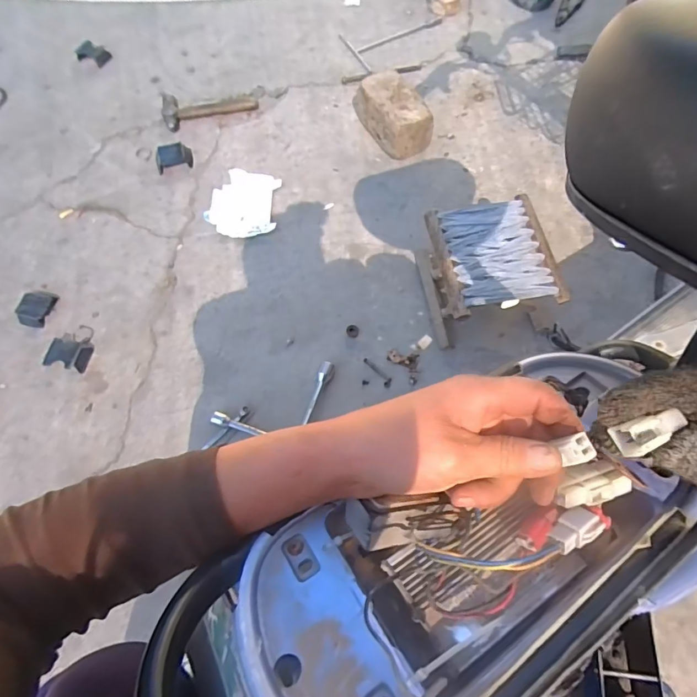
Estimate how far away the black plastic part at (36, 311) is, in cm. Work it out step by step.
Endpoints: (44, 290), (24, 325)
Real size ≈ 8.9 cm
Apparent size = √((44 − 24)² + (325 − 290)²) = 40 px
Focal length ≈ 440 px
Distance = focal length × real size ÷ apparent size = 440 × 8.9 ÷ 40 = 97.9 cm
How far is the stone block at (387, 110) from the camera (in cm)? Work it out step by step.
Endpoints: (365, 77), (424, 151)
Real size ≈ 23.4 cm
Apparent size = √((424 − 365)² + (151 − 77)²) = 95 px
Distance = focal length × real size ÷ apparent size = 440 × 23.4 ÷ 95 = 108.4 cm
